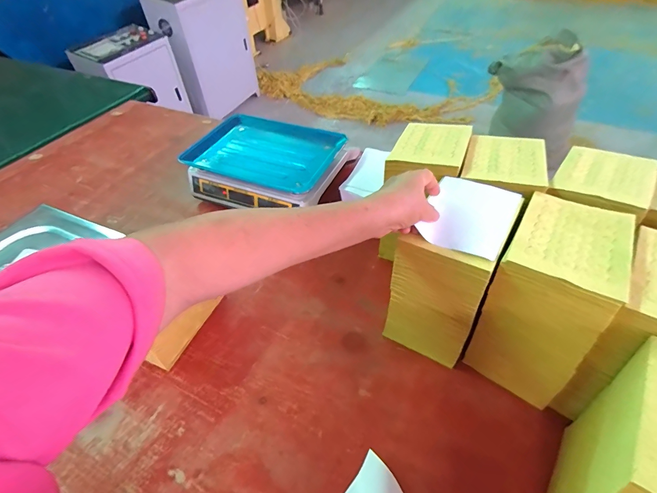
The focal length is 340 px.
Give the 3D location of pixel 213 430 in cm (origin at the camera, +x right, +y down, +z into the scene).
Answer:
(-16.1, 25.6, 47.4)

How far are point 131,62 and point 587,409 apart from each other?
250.4 centimetres

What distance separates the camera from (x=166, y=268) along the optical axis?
0.960ft

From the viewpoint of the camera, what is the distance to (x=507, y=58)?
1901 mm

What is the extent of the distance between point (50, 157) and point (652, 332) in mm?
1333

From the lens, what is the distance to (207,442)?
463mm

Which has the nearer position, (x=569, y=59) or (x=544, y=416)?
(x=544, y=416)

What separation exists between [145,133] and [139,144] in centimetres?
5.2

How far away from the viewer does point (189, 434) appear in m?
0.473

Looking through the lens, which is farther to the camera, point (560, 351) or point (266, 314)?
point (266, 314)

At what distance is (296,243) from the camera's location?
1.112ft

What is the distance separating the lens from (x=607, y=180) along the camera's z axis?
48.9cm

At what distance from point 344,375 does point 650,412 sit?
34.7 cm

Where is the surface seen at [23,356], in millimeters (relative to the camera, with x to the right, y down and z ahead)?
(-166, 60, 185)

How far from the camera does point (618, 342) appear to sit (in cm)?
37.1

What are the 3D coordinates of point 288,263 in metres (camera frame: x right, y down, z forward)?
(-0.041, 0.018, 0.355)

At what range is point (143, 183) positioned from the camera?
890 mm

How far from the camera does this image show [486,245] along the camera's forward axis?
414 millimetres

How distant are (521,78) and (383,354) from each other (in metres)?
1.967

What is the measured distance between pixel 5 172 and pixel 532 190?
48.98 inches

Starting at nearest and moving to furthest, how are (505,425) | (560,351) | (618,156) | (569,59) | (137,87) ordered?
(560,351) < (505,425) < (618,156) < (137,87) < (569,59)

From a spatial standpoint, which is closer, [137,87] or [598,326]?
[598,326]

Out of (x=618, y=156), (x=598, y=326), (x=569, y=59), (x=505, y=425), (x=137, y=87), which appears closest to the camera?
(x=598, y=326)
